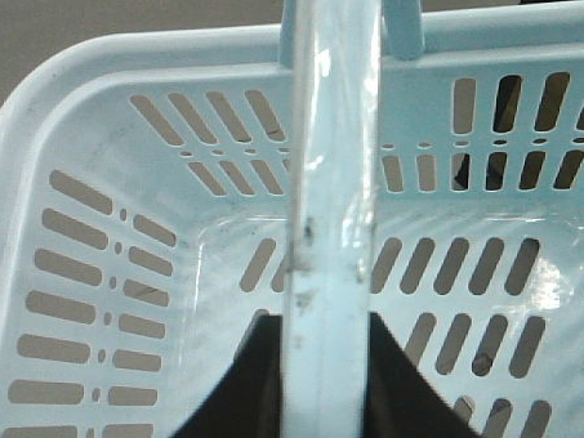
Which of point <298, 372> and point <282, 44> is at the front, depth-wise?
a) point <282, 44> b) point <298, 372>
b)
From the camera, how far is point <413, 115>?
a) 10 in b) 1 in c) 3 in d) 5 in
a)
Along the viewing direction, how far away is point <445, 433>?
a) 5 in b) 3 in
b)
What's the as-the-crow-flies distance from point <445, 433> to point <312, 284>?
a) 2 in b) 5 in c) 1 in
c)
